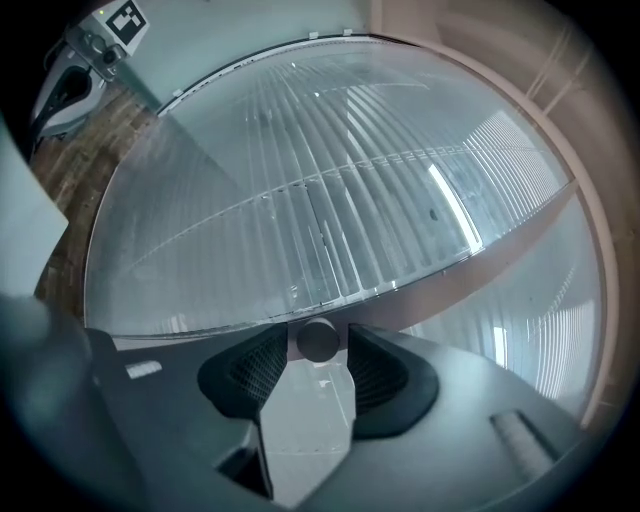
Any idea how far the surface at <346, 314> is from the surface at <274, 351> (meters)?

0.065 meters.

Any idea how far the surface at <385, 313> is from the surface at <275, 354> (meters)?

0.087 meters.

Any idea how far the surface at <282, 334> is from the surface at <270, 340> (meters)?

0.009 meters.

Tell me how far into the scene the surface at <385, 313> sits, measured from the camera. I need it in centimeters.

10.8 centimeters.

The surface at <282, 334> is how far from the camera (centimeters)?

6.5 centimeters.

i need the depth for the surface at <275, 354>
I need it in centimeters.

6.1 centimeters.

